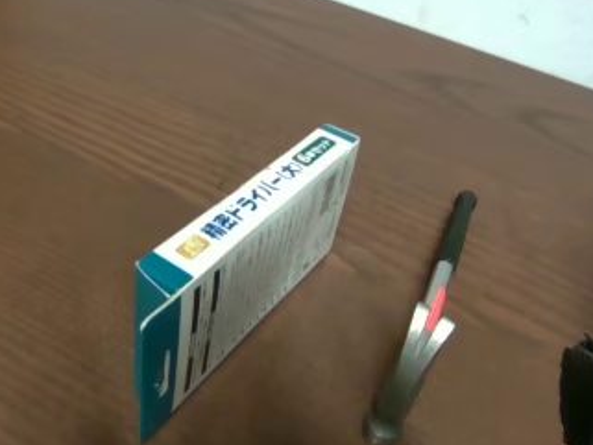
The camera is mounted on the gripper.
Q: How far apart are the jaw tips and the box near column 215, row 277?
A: Looks like 12.7 centimeters.
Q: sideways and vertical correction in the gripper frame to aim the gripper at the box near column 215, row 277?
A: The gripper should go 1.7 centimeters to the left and 6.3 centimeters down.
